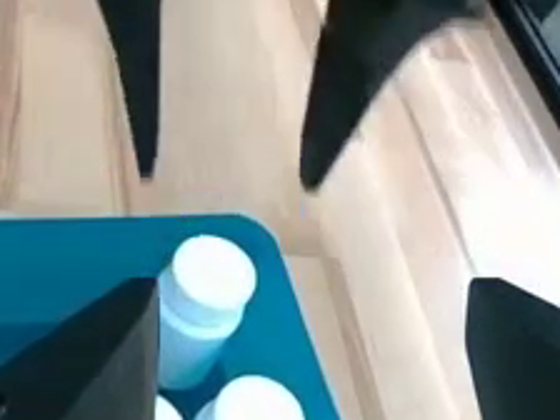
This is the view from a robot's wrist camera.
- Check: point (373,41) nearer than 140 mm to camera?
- no
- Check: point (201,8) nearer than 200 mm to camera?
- no
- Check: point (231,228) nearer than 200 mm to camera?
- no
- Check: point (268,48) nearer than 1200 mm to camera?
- yes
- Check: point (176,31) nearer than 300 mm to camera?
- no
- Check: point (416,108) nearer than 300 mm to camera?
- no
